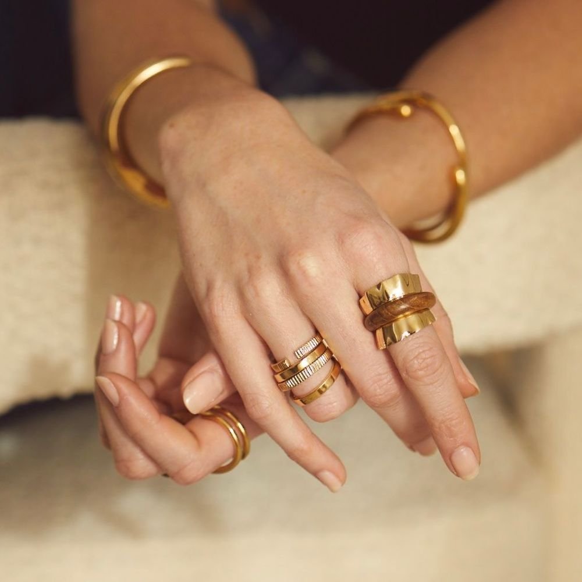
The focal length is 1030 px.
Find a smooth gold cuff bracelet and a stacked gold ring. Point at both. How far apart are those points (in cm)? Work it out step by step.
Smooth gold cuff bracelet: pixel (116, 137), depth ≈ 40.8 cm
Stacked gold ring: pixel (397, 308), depth ≈ 32.1 cm
Gap across the image ≈ 12.2 cm
Depth gap = 40.8 - 32.1 = 8.7 cm
Distance = √(gap across the image² + depth gap²) = √(12.2² + 8.7²) = 15.0 cm
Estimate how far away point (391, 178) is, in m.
0.40
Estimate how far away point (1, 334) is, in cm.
43.5
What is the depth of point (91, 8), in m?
0.46
